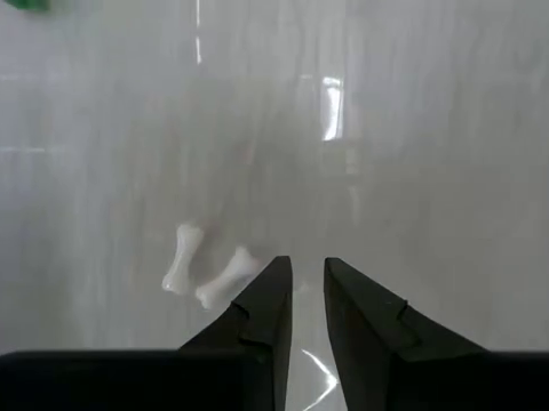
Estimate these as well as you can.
TCP lateral offset to the white bone at x=176, y=283: Left by 4.6 cm
wrist-cam vertical offset from the tool axis to the white bone at x=176, y=283: Down by 1.6 cm
forward distance from the jaw tips along the gripper's axis to the white bone at x=176, y=283: 1.9 cm
